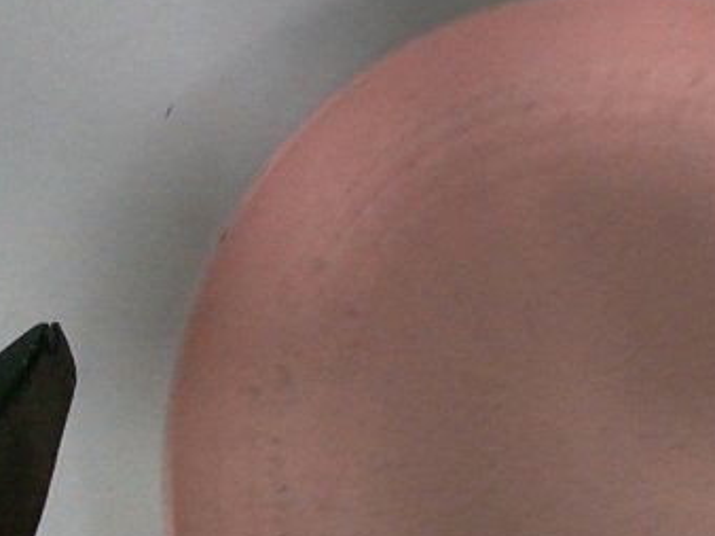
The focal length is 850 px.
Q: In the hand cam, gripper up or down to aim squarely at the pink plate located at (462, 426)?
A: Down.
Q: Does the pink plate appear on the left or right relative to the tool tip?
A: Right.
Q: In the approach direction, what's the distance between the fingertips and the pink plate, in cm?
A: ~6.6 centimeters.
